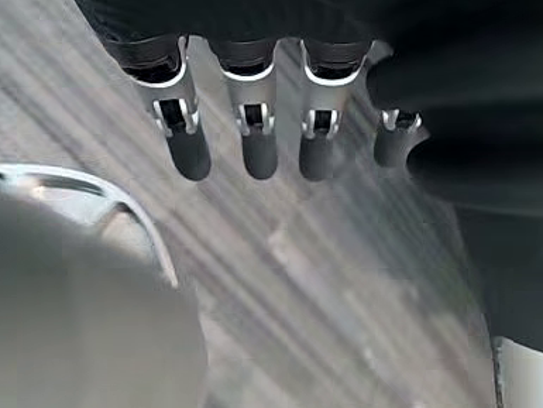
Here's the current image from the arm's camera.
Operator: Point x=483, y=95 to point x=33, y=390, how far?
[A] 3.8 inches
[B] 1.9 inches
Robot: [A] 3.8 inches
Operator: I need to know which is nearer the camera, point x=347, y=74 or point x=40, y=12.
[A] point x=40, y=12
[B] point x=347, y=74
Robot: [B] point x=347, y=74
Operator: Compute the depth of point x=219, y=391 in camera coordinates.
[A] 48.8 inches
[B] 24.9 inches
Robot: [B] 24.9 inches
Operator: Could you estimate how much farther point x=33, y=390 is from the camera than point x=483, y=95?
[A] 1.2 inches
[B] 0.6 inches
Robot: [A] 1.2 inches
Operator: what depth is point x=423, y=381 at
[A] 12.9 inches
[B] 19.2 inches
[C] 28.7 inches
[D] 8.6 inches
Robot: [C] 28.7 inches
Operator: does point x=230, y=359 exceed 50 inches in distance from the camera
[A] Yes
[B] No
Robot: [B] No
